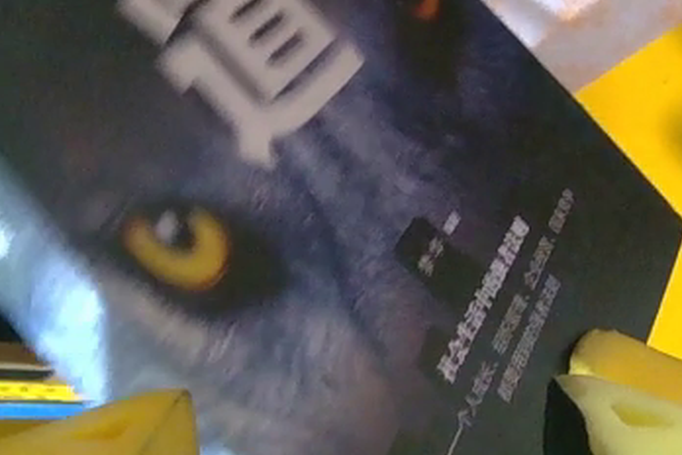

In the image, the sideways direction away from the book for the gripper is right.
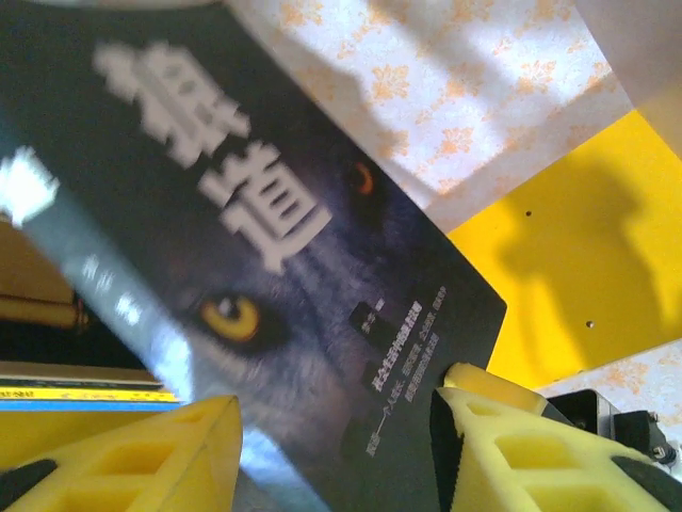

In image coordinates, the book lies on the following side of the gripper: left.
